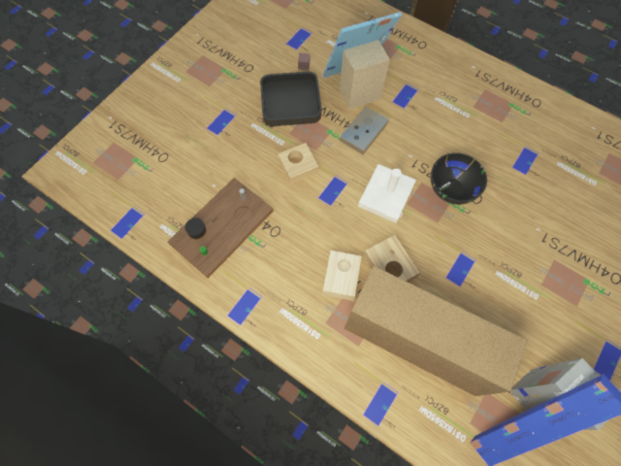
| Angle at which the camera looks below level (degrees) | 68 degrees |
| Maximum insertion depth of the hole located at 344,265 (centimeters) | 1.4 cm |
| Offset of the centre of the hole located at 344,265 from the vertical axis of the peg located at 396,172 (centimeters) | 18.8 cm |
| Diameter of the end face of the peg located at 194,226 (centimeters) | 3.6 cm |
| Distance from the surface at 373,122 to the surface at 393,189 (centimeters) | 16.8 cm |
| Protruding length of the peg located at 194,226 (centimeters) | 1.9 cm |
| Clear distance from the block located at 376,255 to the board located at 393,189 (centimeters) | 3.7 cm |
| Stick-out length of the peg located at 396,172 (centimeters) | 6.4 cm |
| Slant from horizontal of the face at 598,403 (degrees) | 58 degrees |
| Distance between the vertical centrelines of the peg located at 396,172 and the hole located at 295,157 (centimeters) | 19.9 cm |
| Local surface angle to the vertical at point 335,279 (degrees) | 90 degrees |
